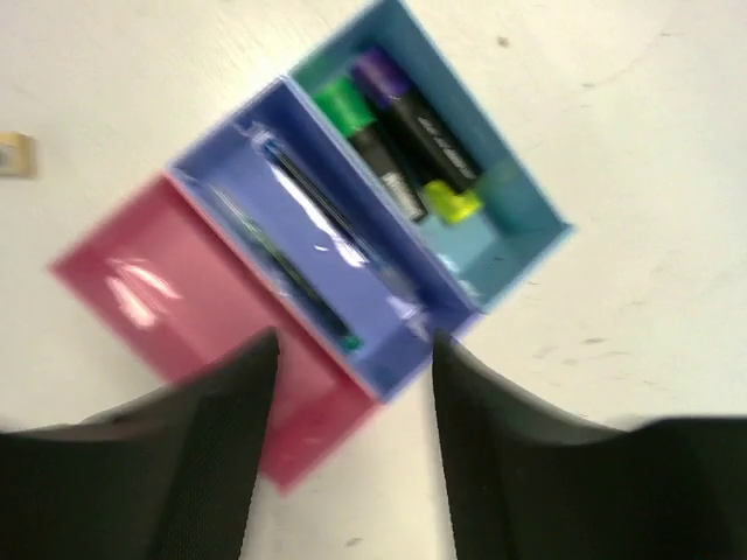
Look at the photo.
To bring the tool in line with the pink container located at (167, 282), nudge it left.
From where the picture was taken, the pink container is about 29.1 cm away.
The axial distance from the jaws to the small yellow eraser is 14.6 cm.
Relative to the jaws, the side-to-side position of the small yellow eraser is 20.2 cm left.
